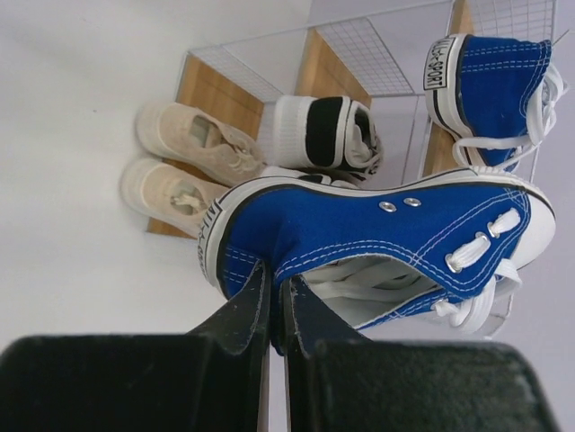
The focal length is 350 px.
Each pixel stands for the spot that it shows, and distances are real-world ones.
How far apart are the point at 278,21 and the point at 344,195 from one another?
26.85 inches

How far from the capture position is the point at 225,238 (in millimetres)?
146

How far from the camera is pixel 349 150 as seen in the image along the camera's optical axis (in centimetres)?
35.2

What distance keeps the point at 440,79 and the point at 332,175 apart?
0.15 metres

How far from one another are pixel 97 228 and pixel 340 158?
0.36 m

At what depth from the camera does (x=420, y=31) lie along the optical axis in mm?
637

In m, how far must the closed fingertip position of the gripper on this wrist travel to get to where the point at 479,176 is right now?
0.14

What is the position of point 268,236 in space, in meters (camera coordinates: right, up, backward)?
(-0.008, -0.007, -0.142)

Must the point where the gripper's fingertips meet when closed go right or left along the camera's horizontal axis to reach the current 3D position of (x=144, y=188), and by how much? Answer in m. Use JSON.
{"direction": "left", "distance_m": 0.191}

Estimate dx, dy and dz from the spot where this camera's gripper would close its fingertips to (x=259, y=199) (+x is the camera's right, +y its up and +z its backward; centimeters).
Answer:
(-0.8, 2.8, -0.1)

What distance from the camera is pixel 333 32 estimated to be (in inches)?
16.60

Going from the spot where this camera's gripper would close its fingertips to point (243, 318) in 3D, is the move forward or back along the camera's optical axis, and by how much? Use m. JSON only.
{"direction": "back", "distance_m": 0.065}

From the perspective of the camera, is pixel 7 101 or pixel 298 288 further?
pixel 7 101

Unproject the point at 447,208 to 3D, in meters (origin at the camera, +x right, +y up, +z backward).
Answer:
(0.080, 0.005, -0.175)

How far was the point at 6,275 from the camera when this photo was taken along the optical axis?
1.366 ft

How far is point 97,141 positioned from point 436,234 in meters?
0.47

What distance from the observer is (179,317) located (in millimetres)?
631

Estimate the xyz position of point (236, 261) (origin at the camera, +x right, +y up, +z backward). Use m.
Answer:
(-0.020, -0.017, -0.142)

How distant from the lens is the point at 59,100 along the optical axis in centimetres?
43.4

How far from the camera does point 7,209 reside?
408mm

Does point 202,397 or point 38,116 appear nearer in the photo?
point 202,397

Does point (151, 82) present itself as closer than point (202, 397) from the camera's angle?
No

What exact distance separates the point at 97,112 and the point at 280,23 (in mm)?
441

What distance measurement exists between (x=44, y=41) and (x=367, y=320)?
48.5 centimetres

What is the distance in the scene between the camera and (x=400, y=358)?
3.3 centimetres

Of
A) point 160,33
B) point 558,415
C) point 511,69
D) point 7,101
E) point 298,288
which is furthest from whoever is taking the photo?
point 160,33

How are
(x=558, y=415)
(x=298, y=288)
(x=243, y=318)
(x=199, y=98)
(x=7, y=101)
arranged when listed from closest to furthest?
(x=243, y=318)
(x=298, y=288)
(x=7, y=101)
(x=558, y=415)
(x=199, y=98)
